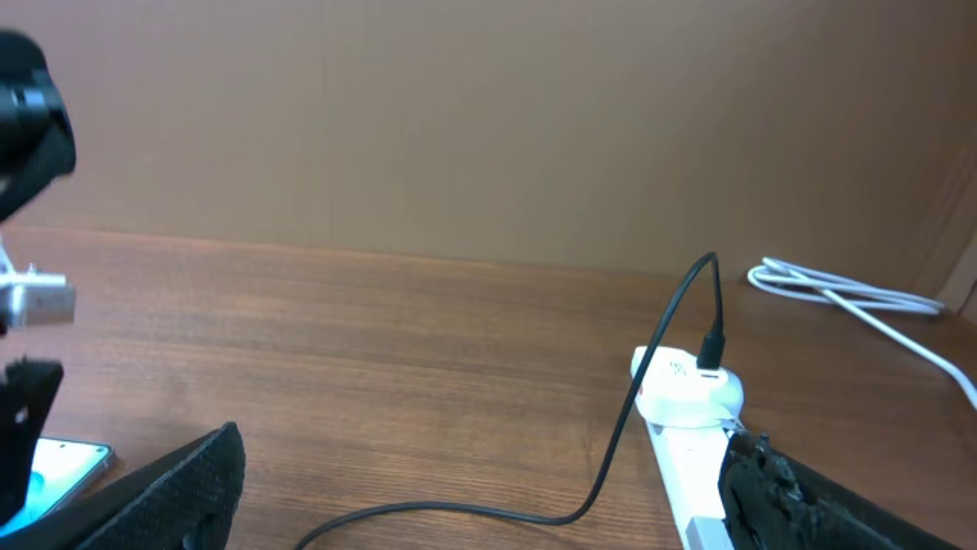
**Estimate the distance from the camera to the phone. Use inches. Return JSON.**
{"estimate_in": 11.9}

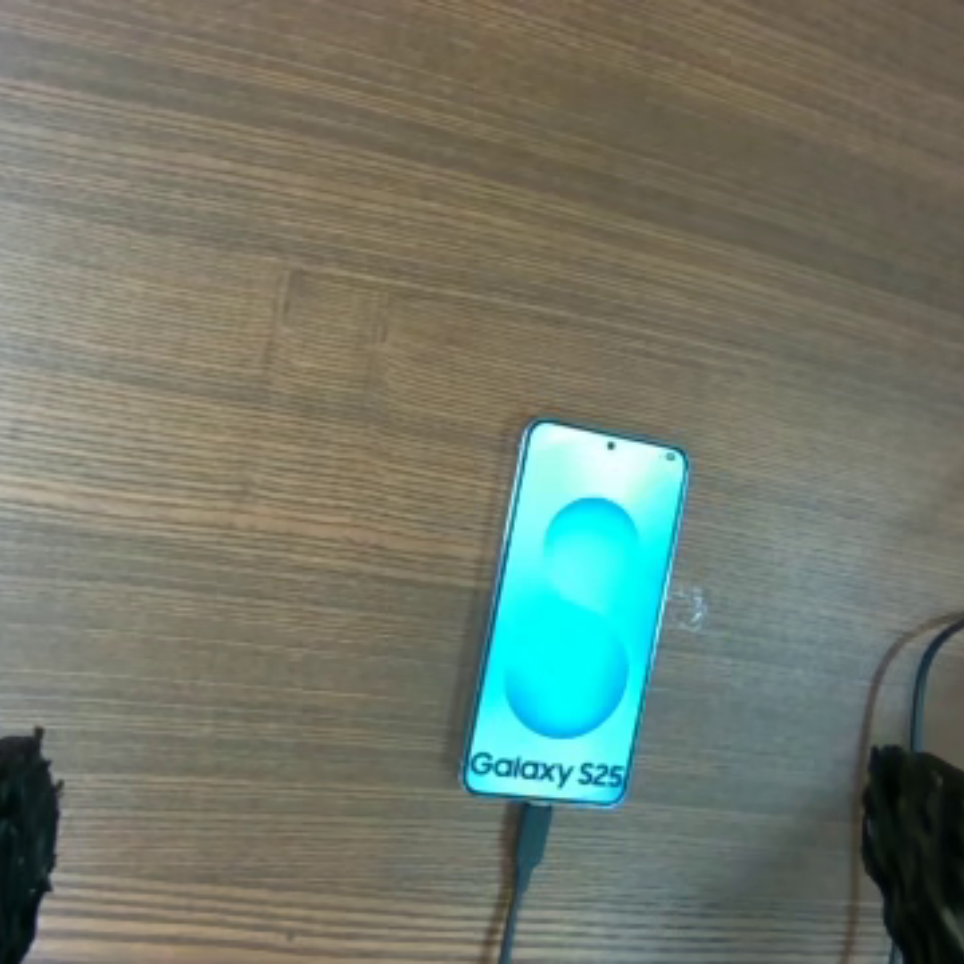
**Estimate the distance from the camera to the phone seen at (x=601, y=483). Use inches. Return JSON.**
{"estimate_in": 13.4}

